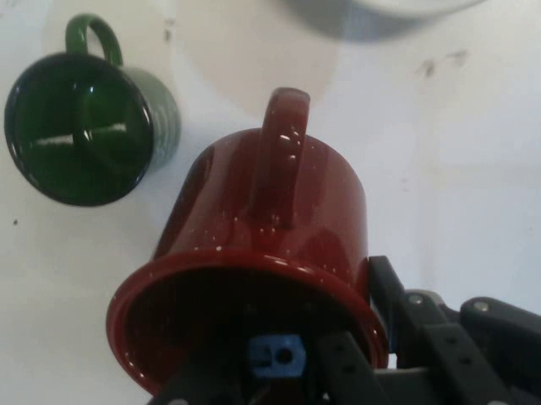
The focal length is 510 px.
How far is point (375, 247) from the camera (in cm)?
37.1
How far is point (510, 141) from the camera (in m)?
0.342
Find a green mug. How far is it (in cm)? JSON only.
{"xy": [90, 121], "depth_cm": 36.9}
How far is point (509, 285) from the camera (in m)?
0.367
